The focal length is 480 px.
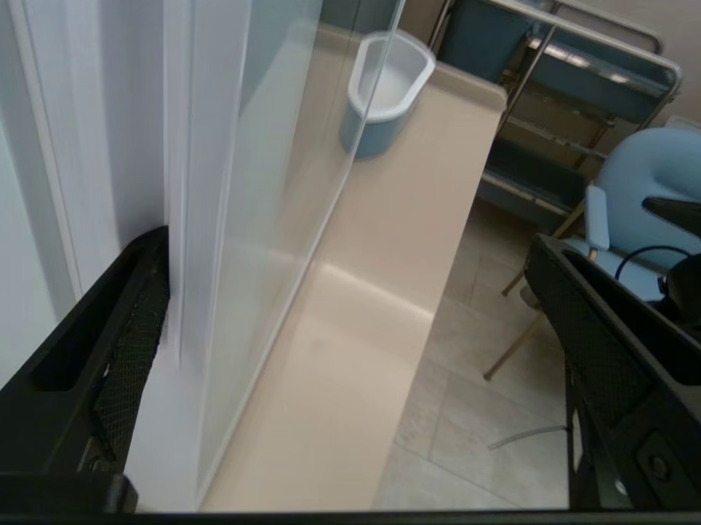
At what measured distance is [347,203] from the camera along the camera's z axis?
516 mm

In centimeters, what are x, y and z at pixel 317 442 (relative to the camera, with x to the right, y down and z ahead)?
(-2.3, 12.1, 31.9)

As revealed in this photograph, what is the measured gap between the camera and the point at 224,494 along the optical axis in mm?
280

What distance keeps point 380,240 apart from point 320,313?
0.121 m

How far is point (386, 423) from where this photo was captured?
347 mm

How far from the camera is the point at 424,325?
42.5cm

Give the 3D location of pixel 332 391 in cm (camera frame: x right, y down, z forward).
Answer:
(-1.4, 9.4, 35.0)

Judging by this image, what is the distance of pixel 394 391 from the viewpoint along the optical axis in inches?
14.47

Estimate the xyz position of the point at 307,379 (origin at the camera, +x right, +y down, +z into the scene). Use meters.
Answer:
(-0.032, 0.086, 0.351)

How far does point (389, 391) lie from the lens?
366 mm

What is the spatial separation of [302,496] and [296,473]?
14mm

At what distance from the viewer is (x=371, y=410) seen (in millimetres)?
349

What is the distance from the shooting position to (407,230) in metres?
0.512

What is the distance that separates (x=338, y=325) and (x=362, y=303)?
0.035 m

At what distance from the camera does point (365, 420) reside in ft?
1.125

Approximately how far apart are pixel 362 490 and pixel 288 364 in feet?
0.331
